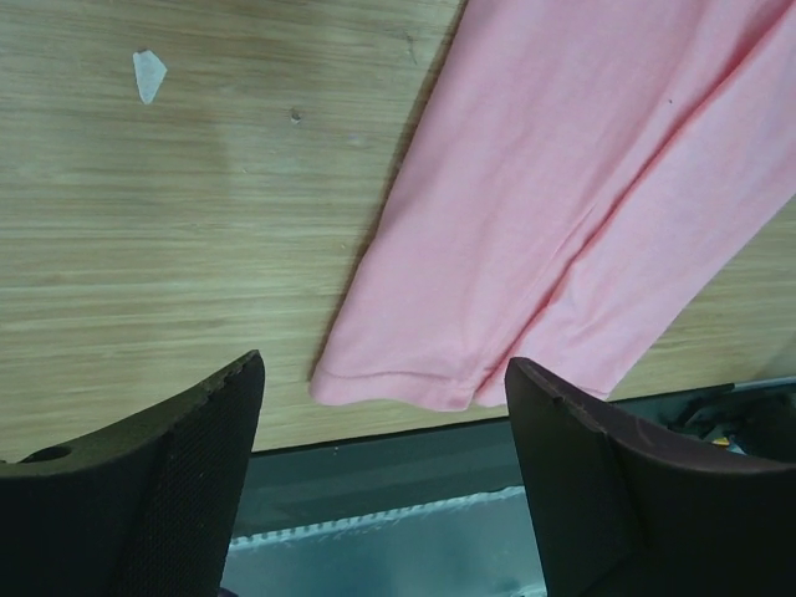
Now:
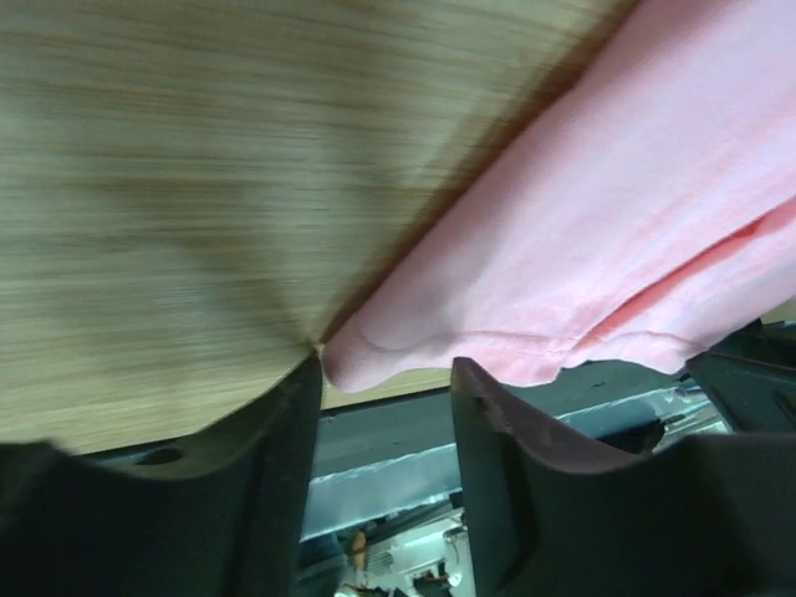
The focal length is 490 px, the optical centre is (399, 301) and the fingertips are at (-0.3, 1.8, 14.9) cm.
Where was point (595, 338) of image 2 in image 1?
[491, 380]
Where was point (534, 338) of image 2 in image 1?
[437, 378]
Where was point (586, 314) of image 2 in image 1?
[471, 362]
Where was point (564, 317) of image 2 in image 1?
[455, 364]
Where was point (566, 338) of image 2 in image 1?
[463, 379]
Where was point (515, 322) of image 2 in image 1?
[420, 366]
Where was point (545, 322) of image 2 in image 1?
[442, 367]
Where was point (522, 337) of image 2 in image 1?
[429, 376]
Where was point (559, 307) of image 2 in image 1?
[448, 357]
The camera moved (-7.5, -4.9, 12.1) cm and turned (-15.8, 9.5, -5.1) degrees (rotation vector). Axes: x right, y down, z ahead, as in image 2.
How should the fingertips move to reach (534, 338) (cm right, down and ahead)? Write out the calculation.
Match in image 1: (437, 378)
Lens distortion: small
With the camera's turn undone = (437, 378) rotated by (15.8, -9.5, 5.1) degrees = (354, 241)
Shift in x = 354 - 534 = -180 px
Pixels from centre = 354 - 399 = -45 px
Depth = (focal length * move right - pixels from centre * move ahead) / shift = (490 * (-7.5) - (-45) * 12.1) / (-180) = (-3675 - (-544.5)) / (-180) = -3130.5 / (-180) = 17.4 cm
Right of the camera = (x - centre x) * depth / focal length = (534 - 399) * 17.4 / 490 = 4.8 cm
Down from the camera = (y - centre y) * depth / focal length = (338 - 301) * 17.4 / 490 = 1.3 cm
Offset = (right, down, depth) - fingertips = (4.8, 1.3, 17.4) - (-0.3, 1.8, 14.9) = (5.1, -0.5, 2.5) cm
Between the fingers? no
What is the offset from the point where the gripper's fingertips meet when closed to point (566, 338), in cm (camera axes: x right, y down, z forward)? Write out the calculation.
Match in image 1: (463, 379)
Lens distortion: small
With the camera's turn undone = (463, 379) rotated by (15.8, -9.5, 5.1) degrees = (380, 244)
Shift in x = 380 - 566 = -186 px
Pixels from centre = 380 - 399 = -19 px
Depth = (focal length * move right - pixels from centre * move ahead) / shift = (490 * (-7.5) - (-19) * 12.1) / (-186) = (-3675 - (-229.9)) / (-186) = -3445.1 / (-186) = 18.5 cm
Right of the camera = (x - centre x) * depth / focal length = (566 - 399) * 18.5 / 490 = 6.3 cm
Down from the camera = (y - centre y) * depth / focal length = (338 - 301) * 18.5 / 490 = 1.4 cm
Offset = (right, down, depth) - fingertips = (6.3, 1.4, 18.5) - (-0.3, 1.8, 14.9) = (6.6, -0.4, 3.6) cm
Between the fingers? no
